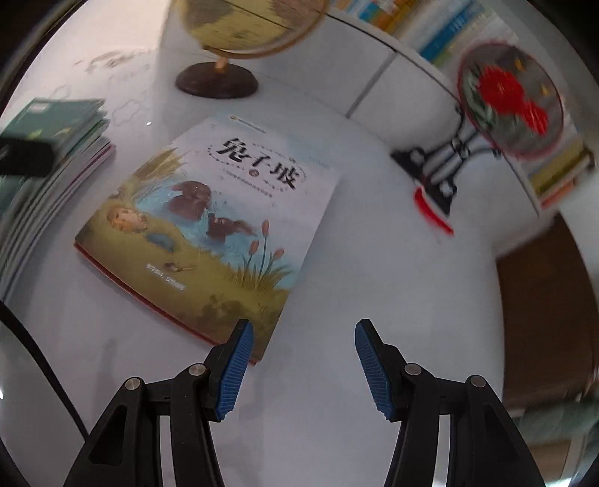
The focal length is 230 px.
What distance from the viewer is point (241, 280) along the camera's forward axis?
15.4cm

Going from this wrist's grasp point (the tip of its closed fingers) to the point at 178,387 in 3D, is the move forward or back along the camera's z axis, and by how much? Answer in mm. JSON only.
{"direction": "back", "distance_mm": 69}

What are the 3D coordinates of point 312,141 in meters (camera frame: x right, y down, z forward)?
(0.013, -0.163, 0.273)

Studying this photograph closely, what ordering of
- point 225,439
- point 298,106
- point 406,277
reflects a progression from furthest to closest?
point 298,106 → point 406,277 → point 225,439

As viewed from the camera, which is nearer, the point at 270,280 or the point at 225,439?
the point at 225,439

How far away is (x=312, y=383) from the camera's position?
152 millimetres

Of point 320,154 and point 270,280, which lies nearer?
point 270,280

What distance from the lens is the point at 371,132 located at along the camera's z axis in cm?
36.8

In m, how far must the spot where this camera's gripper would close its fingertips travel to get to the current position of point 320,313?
0.051

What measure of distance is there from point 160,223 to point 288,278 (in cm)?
10.4

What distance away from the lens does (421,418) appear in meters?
0.049

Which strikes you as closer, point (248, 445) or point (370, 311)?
point (248, 445)

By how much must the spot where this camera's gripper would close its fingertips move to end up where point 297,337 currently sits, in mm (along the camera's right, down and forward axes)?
(-5, 16, 34)

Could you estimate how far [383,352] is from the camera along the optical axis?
82mm

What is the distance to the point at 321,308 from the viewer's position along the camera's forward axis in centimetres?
18.1

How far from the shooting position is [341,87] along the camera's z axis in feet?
1.033

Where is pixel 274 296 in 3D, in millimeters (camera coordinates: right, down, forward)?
(-20, 22, 160)

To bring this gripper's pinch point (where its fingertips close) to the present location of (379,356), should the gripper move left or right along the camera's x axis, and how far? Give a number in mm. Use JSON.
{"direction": "right", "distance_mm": 28}

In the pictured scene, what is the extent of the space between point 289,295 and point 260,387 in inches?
2.82

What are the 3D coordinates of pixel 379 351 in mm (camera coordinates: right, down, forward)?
(30, 33, 82)

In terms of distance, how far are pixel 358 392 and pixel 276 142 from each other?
26.9 cm

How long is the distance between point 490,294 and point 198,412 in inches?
19.92

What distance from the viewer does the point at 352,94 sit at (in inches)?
12.58

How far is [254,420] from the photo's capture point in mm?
125

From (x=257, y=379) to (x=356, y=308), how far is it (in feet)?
0.339

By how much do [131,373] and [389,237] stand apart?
0.277 m

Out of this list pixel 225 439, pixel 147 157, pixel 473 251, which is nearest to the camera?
pixel 225 439
